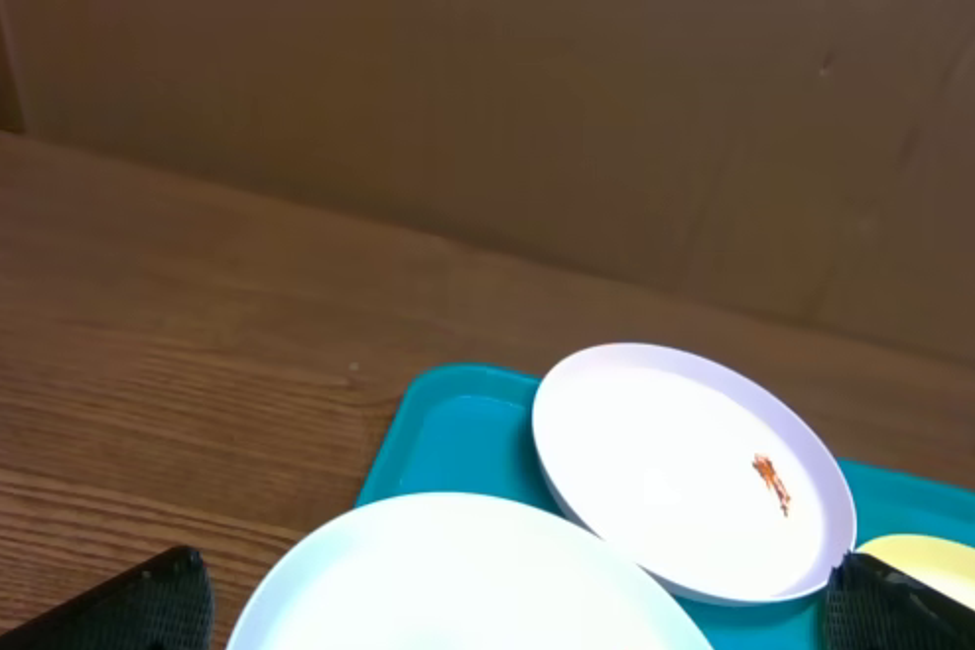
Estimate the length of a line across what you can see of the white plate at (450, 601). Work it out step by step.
True span ≈ 16.7 cm
Opposite edges: (251, 600), (672, 600)
Span in the image = 672 − 251 = 421 px
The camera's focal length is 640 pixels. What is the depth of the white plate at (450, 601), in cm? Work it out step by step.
Depth = focal length × true span ÷ span in the image = 640 × 16.7 ÷ 421 = 25.4 cm
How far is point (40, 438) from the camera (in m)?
0.292
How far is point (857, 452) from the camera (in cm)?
45.1
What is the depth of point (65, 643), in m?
0.066
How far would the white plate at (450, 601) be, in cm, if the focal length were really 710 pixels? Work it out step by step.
Depth = focal length × true span ÷ span in the image = 710 × 16.7 ÷ 421 = 28.2 cm
